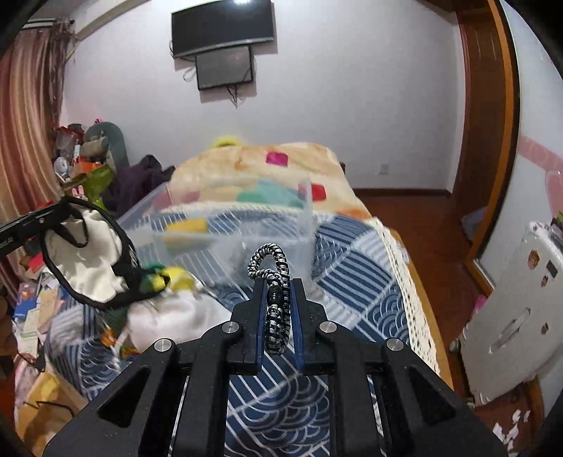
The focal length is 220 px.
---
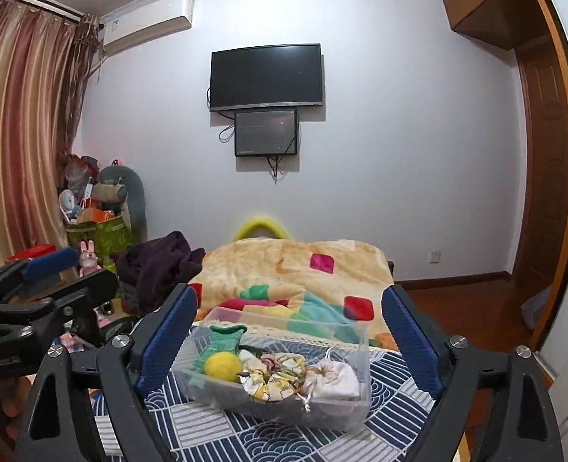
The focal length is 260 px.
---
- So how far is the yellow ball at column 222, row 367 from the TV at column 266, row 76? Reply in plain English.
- Just about 160 cm.
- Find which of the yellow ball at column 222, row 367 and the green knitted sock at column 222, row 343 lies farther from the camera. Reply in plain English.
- The green knitted sock is the farther one.
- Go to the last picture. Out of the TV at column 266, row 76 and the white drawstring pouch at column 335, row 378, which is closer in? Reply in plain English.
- The white drawstring pouch is closest.
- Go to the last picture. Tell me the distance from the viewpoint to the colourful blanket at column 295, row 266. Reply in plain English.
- 87 cm, roughly.
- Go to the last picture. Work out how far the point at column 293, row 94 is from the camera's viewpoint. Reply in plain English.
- Approximately 143 cm.
